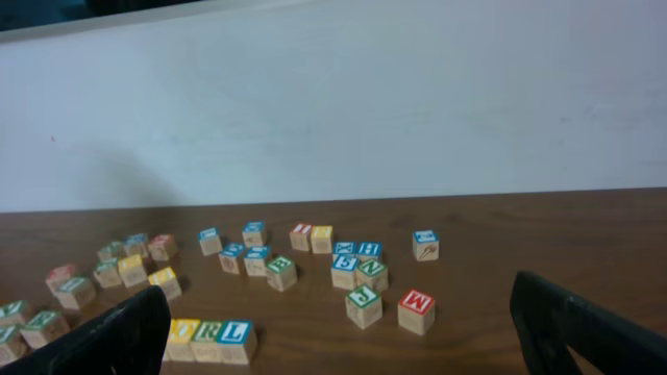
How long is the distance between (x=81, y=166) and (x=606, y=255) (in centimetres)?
94.4

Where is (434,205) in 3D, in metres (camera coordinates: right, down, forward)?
(0.186, 0.035, 0.603)

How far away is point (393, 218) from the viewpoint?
582mm

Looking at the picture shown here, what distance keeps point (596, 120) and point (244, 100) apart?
59.2 centimetres

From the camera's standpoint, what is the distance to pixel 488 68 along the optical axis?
53.3cm

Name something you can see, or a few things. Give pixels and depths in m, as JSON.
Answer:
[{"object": "blocks", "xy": [364, 308], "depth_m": 0.364}]

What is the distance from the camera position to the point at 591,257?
0.43 meters

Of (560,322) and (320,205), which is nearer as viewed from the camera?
(560,322)

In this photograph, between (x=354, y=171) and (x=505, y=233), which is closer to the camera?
(x=505, y=233)

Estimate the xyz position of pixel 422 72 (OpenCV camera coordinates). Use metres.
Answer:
(0.151, -0.185, 0.548)

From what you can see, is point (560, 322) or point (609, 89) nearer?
point (560, 322)

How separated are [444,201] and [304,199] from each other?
26.6 centimetres

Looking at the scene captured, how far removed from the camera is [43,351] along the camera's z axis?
63 millimetres

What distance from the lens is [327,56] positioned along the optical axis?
0.56m

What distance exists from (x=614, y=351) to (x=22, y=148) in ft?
3.21

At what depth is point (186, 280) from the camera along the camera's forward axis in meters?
0.49

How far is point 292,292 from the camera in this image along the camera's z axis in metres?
0.44

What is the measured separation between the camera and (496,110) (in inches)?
21.95
